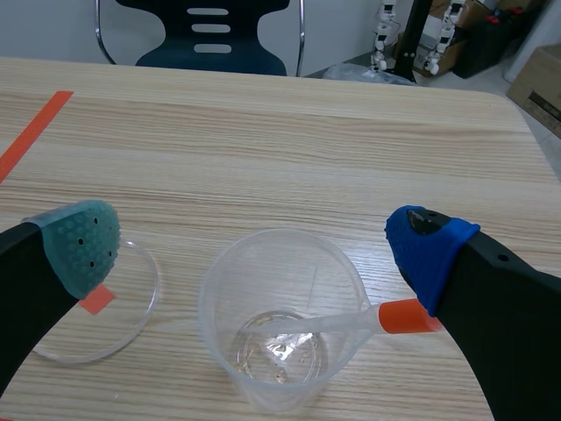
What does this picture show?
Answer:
Two dark gripper fingers with teal and blue coverings reach over a light wood-grain table holding a clear plastic cup, a stick-like item with an orange end and a clear round disc, with a chair behind.
Is the distance from the camera to point (x=443, y=382) smaller than the distance from the camera to point (x=521, y=236)?
Answer:
yes
Which one is farther, camera-wise: the cup at (x=280, y=325) or point (x=479, y=249)? Use a full sentence.
Answer:
When the cup at (x=280, y=325) and point (x=479, y=249) are compared by camera distance, the farther is the cup at (x=280, y=325).
What is the depth value of point (x=132, y=303)? Tell me briefly.
Answer:
The range from the camera to point (x=132, y=303) is 24.6 cm.
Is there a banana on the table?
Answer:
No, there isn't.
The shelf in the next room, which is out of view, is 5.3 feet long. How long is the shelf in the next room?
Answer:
5.3 feet
What is the true 3D distance from the cup at (x=280, y=325) to point (x=466, y=65)? Use a full sentence.
Answer:
A string stretched from the cup at (x=280, y=325) to point (x=466, y=65) would measure 206.3 cm.
